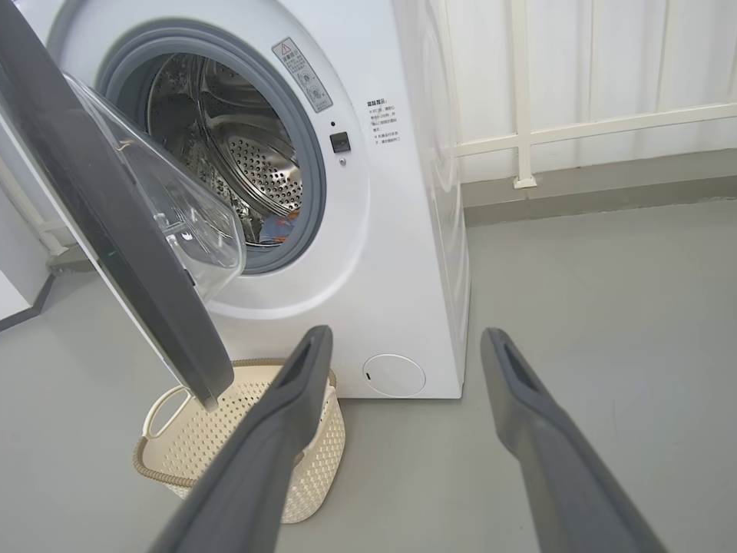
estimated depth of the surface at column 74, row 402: 94.7 cm
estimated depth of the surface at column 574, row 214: 112.5 cm
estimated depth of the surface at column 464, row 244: 79.4 cm
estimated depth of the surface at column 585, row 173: 117.4 cm
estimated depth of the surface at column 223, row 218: 46.2 cm
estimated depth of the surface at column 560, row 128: 109.3 cm
